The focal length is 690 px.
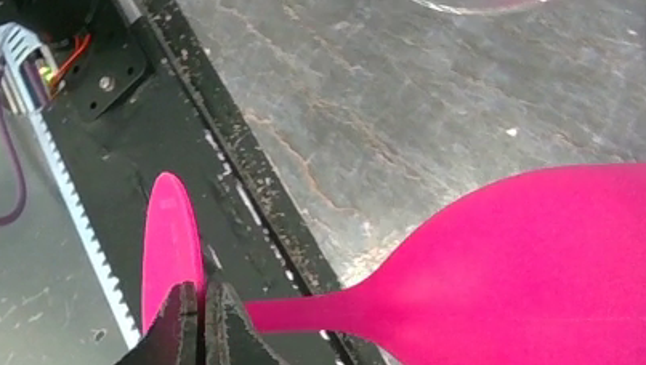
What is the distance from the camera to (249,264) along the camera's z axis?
435 mm

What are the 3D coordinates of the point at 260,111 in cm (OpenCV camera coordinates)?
(-4.2, -4.6, 45.6)

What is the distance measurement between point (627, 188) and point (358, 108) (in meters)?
0.243

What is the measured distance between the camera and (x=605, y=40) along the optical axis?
38.4cm

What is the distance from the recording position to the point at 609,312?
181 mm

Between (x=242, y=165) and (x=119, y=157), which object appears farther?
(x=119, y=157)

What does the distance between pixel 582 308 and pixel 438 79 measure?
0.251 metres

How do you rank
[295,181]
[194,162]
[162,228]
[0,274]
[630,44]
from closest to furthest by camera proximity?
[162,228] < [630,44] < [295,181] < [194,162] < [0,274]

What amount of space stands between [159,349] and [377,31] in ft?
1.187

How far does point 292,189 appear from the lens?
435 millimetres

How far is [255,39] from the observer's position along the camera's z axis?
472mm

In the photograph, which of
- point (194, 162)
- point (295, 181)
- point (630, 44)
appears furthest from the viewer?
point (194, 162)

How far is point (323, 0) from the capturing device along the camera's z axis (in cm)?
45.8

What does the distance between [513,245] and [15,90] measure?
1.620ft

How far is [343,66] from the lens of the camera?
0.441 m

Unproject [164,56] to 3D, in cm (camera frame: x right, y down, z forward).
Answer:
(-11.8, -9.3, 50.3)

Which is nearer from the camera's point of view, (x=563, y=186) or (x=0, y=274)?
(x=563, y=186)

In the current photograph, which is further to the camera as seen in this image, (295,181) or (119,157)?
(119,157)

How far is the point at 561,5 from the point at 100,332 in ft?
1.150

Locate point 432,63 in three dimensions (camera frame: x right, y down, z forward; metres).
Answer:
(0.060, -0.068, 0.418)

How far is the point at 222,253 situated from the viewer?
1.457 feet

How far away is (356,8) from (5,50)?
1.061ft

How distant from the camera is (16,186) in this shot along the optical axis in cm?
53.1
